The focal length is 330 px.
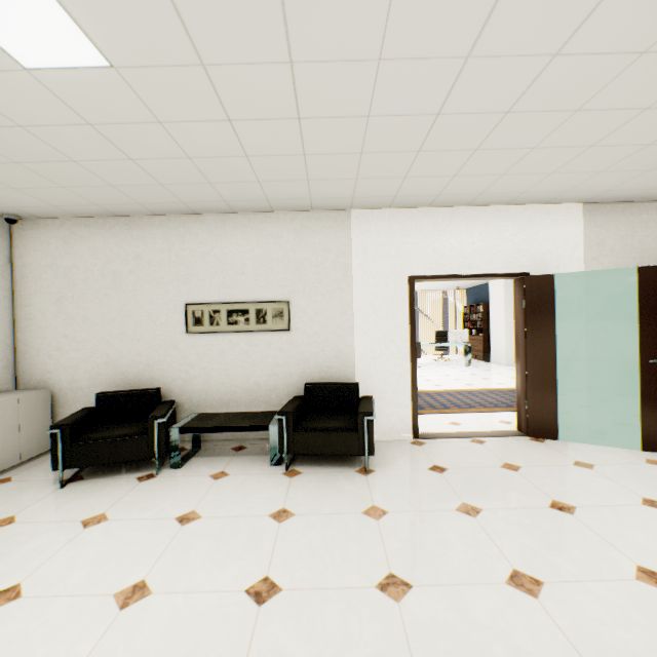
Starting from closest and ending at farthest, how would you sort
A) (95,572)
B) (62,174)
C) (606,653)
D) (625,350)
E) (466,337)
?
(606,653) < (95,572) < (62,174) < (625,350) < (466,337)

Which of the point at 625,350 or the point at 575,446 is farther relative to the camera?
the point at 625,350

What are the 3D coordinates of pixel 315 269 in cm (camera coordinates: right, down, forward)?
(-17, -77, 427)

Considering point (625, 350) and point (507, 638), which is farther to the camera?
point (625, 350)

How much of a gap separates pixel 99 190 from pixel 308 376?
3105mm

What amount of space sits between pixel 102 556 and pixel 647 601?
3.25 metres

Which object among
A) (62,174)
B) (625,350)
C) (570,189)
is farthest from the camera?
(625,350)

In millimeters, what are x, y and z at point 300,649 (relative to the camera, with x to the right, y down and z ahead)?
(-132, 1500, 1536)

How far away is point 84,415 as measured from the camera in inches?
141

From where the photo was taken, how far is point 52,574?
6.75 feet

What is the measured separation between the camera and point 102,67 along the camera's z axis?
73.0 inches

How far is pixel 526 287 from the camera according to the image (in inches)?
165

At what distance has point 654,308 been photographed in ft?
11.8

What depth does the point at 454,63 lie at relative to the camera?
1898 millimetres

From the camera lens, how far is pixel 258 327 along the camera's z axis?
14.0 feet

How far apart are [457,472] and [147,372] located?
3.88m

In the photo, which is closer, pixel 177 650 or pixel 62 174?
pixel 177 650

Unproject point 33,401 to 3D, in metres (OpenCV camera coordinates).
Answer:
(-3.53, 0.88, 3.93)

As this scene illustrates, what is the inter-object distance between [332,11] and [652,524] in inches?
151

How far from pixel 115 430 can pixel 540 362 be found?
16.5ft

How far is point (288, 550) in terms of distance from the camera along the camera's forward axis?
2.21 metres

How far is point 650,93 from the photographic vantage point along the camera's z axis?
2209mm

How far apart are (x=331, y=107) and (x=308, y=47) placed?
0.50 metres
